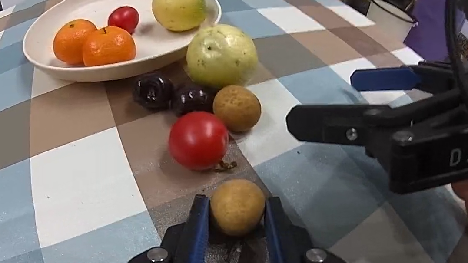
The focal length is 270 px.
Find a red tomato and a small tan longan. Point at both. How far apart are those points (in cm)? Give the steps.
Red tomato: at (199, 140), depth ≈ 13.2 cm
Small tan longan: at (238, 207), depth ≈ 11.2 cm
Offset in the image plane ≈ 3.4 cm
Depth offset = 13.2 - 11.2 = 2.0 cm
Total distance = √(offset in the image plane² + depth offset²) = √(3.4² + 2.0²) = 3.9 cm
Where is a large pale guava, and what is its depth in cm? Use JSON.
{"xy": [221, 54], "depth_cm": 15.7}
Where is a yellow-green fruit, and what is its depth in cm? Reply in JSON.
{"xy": [179, 5], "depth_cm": 21.0}
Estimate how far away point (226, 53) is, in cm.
15.7
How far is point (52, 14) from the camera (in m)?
0.222
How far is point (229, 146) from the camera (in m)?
0.165
